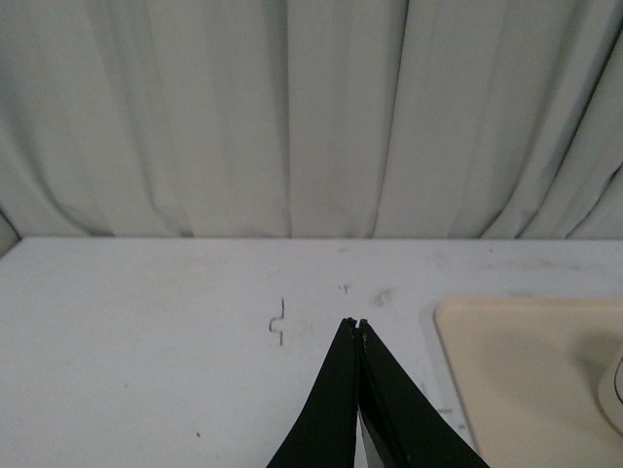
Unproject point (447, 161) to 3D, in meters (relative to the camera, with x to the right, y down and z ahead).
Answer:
(0.170, -0.098, 0.484)

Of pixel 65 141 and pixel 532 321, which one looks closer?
pixel 532 321

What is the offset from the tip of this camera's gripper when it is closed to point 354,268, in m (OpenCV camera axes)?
(0.049, 0.017, 0.417)

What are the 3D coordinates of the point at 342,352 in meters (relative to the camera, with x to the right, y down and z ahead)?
(0.007, 0.024, 0.084)

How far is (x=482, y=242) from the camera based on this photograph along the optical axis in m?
0.577

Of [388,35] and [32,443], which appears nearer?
[32,443]

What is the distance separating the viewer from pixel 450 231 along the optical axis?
57.0 cm

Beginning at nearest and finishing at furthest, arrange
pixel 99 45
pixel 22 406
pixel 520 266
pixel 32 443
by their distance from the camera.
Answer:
1. pixel 32 443
2. pixel 22 406
3. pixel 99 45
4. pixel 520 266

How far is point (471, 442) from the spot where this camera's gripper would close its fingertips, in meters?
0.290

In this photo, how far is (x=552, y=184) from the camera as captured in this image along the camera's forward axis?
51.6 centimetres

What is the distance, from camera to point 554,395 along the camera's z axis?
35.8cm

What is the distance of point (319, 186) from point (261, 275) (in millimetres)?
139

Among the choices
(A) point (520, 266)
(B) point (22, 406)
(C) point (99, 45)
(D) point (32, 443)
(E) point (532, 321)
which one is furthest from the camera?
(A) point (520, 266)

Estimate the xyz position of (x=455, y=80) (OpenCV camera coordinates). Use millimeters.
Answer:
(157, -173, 421)

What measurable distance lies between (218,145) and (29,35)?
0.216 m

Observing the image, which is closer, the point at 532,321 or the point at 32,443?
the point at 32,443

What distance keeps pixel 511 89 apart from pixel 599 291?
276mm

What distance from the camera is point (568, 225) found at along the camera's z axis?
56.4 centimetres

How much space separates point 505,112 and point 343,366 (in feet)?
1.543

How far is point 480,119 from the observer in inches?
17.78

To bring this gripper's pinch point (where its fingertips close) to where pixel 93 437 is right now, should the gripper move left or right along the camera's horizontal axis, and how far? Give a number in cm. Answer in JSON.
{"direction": "left", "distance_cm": 19.3}

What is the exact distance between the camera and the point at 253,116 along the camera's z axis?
45.1 cm

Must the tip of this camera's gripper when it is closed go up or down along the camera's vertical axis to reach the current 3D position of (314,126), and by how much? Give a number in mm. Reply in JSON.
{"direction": "up", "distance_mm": 154}

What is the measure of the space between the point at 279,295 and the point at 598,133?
43.0cm

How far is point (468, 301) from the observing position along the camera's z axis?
45.7 centimetres

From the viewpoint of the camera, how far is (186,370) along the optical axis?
0.384 meters

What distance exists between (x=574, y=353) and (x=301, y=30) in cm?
43.5
